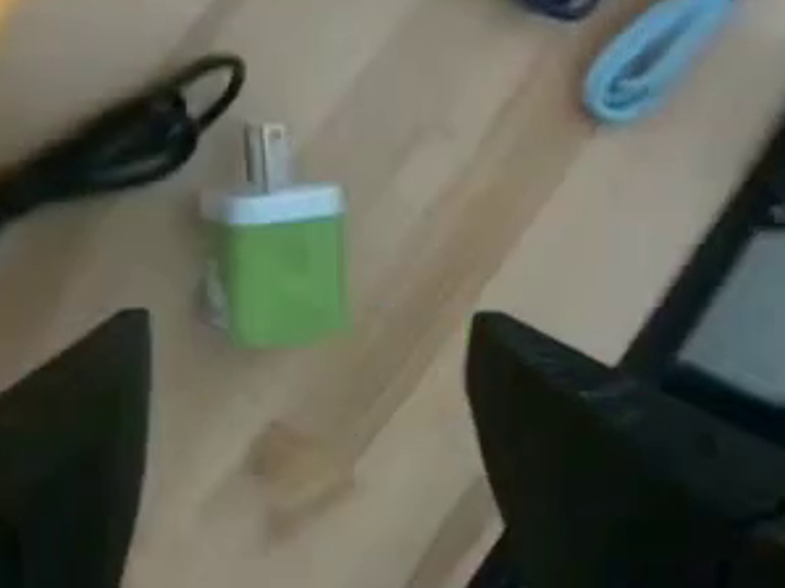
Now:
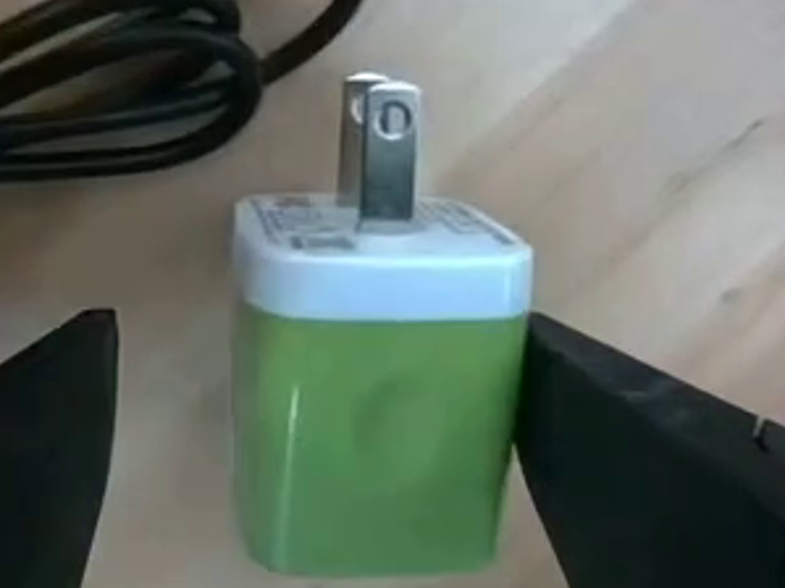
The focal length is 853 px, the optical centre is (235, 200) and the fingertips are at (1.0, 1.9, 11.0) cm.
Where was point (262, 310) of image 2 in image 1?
[232, 223]
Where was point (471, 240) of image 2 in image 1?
[316, 184]
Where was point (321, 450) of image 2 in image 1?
[264, 282]
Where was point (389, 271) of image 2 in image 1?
[284, 201]
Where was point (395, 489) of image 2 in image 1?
[298, 296]
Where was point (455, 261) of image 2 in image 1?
[310, 193]
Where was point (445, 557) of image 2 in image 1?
[325, 325]
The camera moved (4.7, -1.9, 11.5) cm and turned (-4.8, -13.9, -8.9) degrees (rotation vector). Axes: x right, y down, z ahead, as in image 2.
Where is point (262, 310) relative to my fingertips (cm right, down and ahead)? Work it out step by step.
Match in image 1: (232, 223)
Lens distortion: small
Without the rotation = (232, 223) rotated by (4.8, 13.9, 8.9) degrees = (444, 167)
Disparity in x = 444 - 262 = 182 px
Pixels from centre = 444 - 235 = 209 px
Depth = (focal length · move right - pixels from centre · move ahead) / disparity = (853 · 4.7 - 209 · 11.5) / 182 = (4009.1 - 2403.5) / 182 = 1605.6 / 182 = 8.8 cm
Right of the camera = (x - centre x) · depth / focal length = (262 - 235) · 8.8 / 853 = 0.3 cm
Down from the camera = (y - centre y) · depth / focal length = (310 - 200) · 8.8 / 853 = 1.1 cm
Offset = (right, down, depth) - fingertips = (0.3, 1.1, 8.8) - (1.0, 1.9, 11.0) = (-0.7, -0.8, -2.2) cm
Would the fingertips close on that exact spot? maybe
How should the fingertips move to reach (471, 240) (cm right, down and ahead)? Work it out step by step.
Match in image 1: (316, 184)
Lens distortion: small
Without the rotation = (316, 184) rotated by (4.8, 13.9, 8.9) degrees = (542, 140)
Disparity in y = 140 - 240 = -100 px
Pixels from centre = 140 - 200 = -60 px
Depth = (focal length · move down - pixels from centre · move ahead) / disparity = (853 · (-1.9) - (-60) · 11.5) / (-100) = (-1620.7 - (-690)) / (-100) = -930.7 / (-100) = 9.3 cm
Right of the camera = (x - centre x) · depth / focal length = (471 - 235) · 9.3 / 853 = 2.6 cm
Down from the camera = (y - centre y) · depth / focal length = (240 - 200) · 9.3 / 853 = 0.4 cm
Offset = (right, down, depth) - fingertips = (2.6, 0.4, 9.3) - (1.0, 1.9, 11.0) = (1.6, -1.5, -1.7) cm
Would the fingertips close on that exact spot? no
